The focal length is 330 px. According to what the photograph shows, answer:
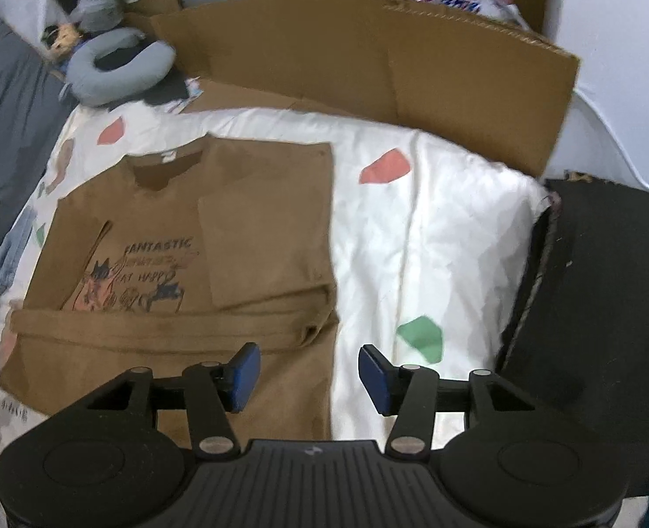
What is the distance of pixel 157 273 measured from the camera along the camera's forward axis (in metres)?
0.388

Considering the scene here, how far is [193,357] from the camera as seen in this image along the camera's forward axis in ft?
1.061

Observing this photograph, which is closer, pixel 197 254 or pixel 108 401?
pixel 108 401

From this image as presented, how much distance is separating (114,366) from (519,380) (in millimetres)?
443

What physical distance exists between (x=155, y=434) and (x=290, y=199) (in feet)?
1.219

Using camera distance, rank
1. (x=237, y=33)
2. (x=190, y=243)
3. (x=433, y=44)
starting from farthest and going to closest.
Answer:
(x=237, y=33) > (x=190, y=243) > (x=433, y=44)

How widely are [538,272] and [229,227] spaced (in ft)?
1.139

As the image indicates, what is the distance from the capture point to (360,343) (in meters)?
0.307

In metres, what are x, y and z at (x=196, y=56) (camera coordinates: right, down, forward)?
(-0.313, -0.519, 0.648)

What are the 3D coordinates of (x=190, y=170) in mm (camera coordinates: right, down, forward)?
(-210, -150, 471)

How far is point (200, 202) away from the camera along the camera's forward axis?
17.00 inches

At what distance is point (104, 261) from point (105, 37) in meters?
0.664

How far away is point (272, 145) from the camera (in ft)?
1.522

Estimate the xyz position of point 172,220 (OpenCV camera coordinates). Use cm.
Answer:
(-21.8, -6.4, 43.0)

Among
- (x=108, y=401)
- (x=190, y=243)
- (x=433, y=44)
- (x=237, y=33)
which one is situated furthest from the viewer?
(x=237, y=33)

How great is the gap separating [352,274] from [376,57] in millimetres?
320

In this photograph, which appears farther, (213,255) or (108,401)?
(213,255)

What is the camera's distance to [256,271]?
1.178 feet

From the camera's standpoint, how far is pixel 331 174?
414 mm

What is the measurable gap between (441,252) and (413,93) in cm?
23.6

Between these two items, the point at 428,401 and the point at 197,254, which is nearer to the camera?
the point at 428,401

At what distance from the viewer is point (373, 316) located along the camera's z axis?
31.8 centimetres

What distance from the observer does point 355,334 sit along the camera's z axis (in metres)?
0.313
